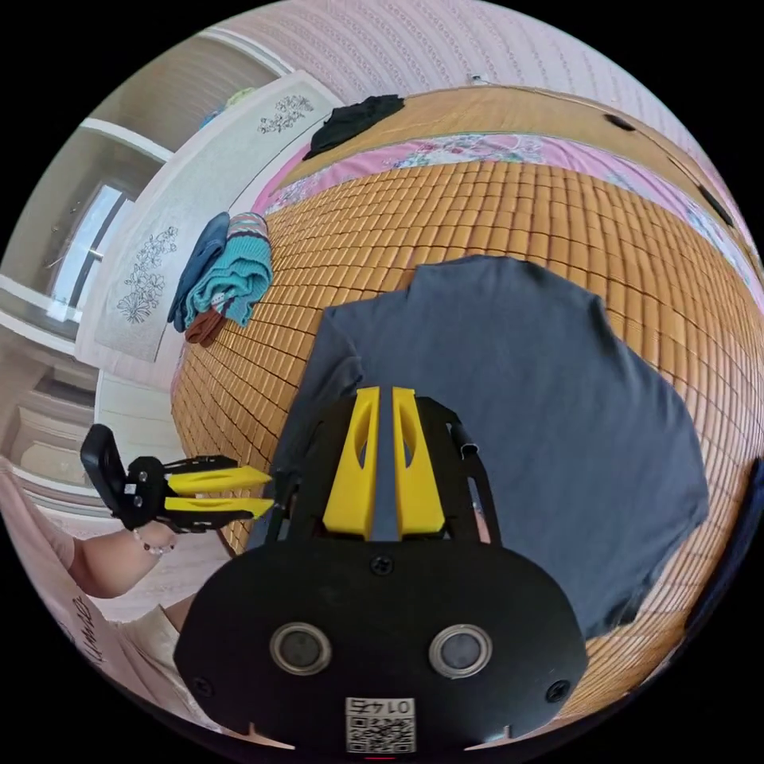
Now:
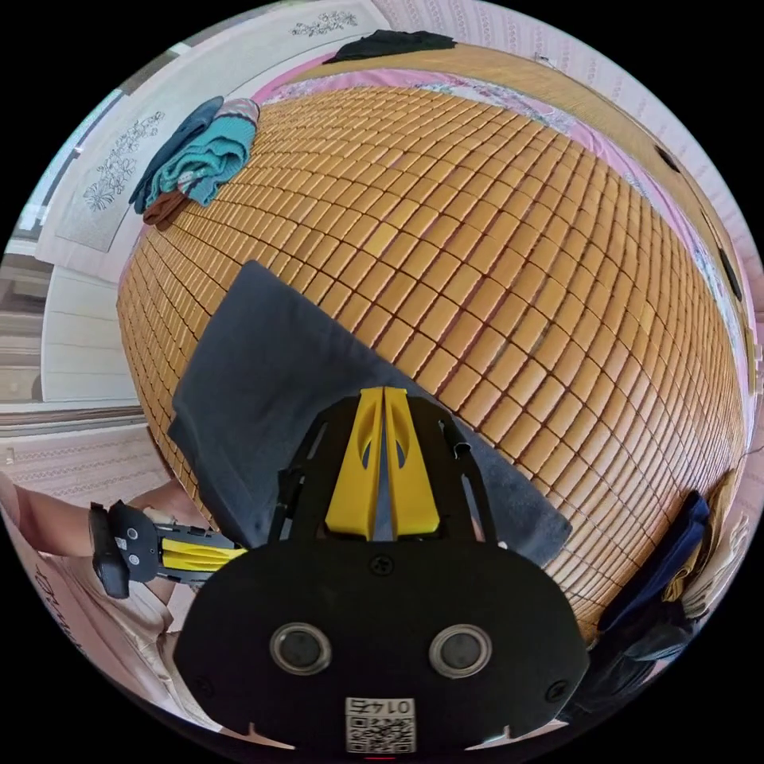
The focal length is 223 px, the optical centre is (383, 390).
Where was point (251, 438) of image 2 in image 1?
hidden
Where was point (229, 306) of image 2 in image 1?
[291, 428]
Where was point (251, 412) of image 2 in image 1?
hidden
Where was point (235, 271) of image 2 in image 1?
[290, 393]
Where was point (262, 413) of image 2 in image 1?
hidden
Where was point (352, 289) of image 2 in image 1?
hidden
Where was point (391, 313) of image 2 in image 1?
hidden
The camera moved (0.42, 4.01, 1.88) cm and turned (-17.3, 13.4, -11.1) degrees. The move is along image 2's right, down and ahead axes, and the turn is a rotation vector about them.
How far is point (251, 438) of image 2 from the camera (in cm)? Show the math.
In image 1: hidden, so can't triangulate
Depth: about 20.8 cm
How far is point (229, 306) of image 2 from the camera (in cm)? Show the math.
In image 1: (291, 428)
Lens distortion: too large to triangulate
Depth: about 21.2 cm
